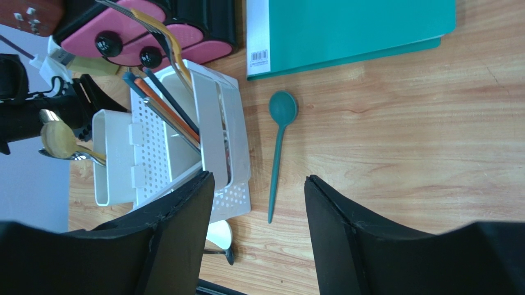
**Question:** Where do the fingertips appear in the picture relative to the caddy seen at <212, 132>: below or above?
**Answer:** below

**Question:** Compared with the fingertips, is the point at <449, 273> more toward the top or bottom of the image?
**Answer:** bottom

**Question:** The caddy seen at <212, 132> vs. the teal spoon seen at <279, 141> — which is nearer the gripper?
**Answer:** caddy

